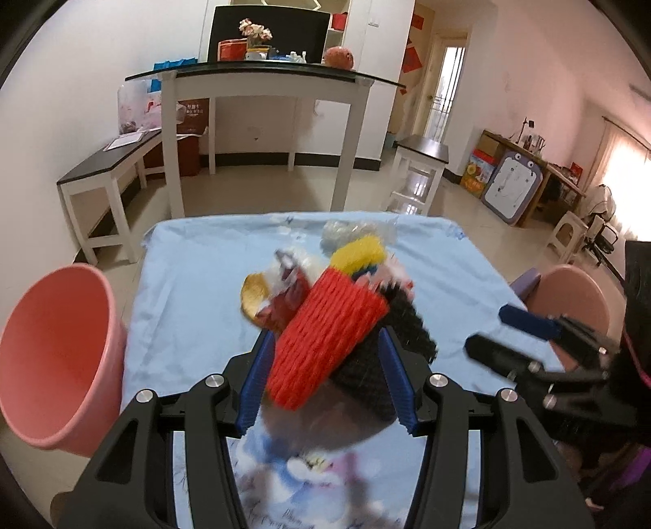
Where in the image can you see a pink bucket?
(53, 354)

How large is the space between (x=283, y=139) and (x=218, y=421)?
2013 mm

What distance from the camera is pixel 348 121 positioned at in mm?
731

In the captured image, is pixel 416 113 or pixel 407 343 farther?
pixel 416 113

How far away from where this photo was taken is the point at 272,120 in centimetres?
161.9

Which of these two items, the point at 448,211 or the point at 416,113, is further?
the point at 416,113

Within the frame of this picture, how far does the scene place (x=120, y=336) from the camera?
0.167 meters

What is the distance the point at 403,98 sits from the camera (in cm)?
275.0

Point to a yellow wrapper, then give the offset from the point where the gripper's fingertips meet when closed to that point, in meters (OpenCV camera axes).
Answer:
(256,295), offset (-0.071, -0.007, 0.117)

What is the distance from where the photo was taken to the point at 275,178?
5.501ft

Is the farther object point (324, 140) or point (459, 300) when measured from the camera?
point (324, 140)

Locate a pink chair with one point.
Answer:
[570, 297]

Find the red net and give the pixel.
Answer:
(326, 342)

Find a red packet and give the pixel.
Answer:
[285,301]

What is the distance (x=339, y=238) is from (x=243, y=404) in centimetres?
26.5

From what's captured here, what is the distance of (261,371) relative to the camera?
0.311 ft

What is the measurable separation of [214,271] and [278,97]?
5.827 feet

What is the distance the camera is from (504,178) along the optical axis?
1936 millimetres

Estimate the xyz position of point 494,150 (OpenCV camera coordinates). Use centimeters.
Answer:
(174.1, -122.0, 195.1)

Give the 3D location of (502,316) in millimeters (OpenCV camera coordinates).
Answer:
(151, 42, 174)

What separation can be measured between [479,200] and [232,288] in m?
2.759

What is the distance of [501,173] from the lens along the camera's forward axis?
195.1 cm
